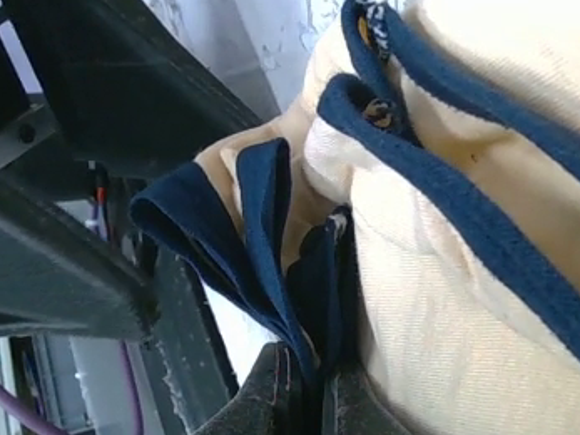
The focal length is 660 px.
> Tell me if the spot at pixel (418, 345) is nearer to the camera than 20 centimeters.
yes
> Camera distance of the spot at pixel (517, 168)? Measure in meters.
Looking through the camera, the spot at pixel (517, 168) is about 0.094 meters away.
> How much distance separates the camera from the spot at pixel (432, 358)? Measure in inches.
Seen from the camera, the spot at pixel (432, 358) lies at a depth of 4.3 inches.
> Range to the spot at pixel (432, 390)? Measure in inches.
Measured from the camera, the spot at pixel (432, 390) is 4.4 inches away.
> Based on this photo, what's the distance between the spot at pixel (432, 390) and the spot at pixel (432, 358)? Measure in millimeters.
A straight line from the spot at pixel (432, 390) to the spot at pixel (432, 358) would be 6 millimeters long.
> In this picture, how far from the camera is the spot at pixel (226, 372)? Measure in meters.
The spot at pixel (226, 372) sits 0.262 meters from the camera.
